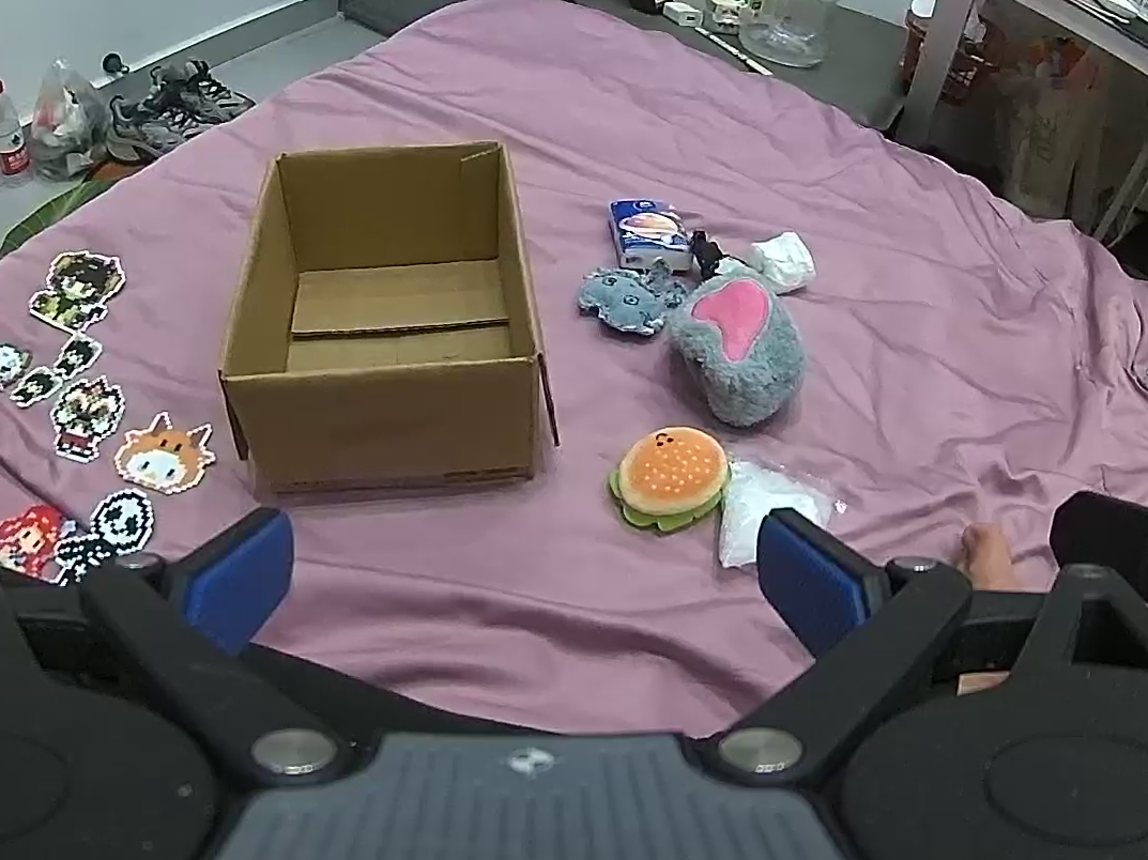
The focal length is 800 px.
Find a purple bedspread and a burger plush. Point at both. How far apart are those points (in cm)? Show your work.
Purple bedspread: at (912, 300), depth ≈ 55.8 cm
Burger plush: at (671, 477), depth ≈ 39.7 cm
Offset across the image ≈ 24.2 cm
Depth offset = 55.8 - 39.7 = 16.1 cm
Total distance = √(offset across the image² + depth offset²) = √(24.2² + 16.1²) = 29.1 cm
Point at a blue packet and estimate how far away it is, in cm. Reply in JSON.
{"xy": [649, 233], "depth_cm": 55.1}
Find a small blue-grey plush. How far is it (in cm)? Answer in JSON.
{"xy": [628, 300], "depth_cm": 50.7}
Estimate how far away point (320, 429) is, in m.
0.367
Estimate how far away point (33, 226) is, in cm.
118.2
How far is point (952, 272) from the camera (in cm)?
58.1
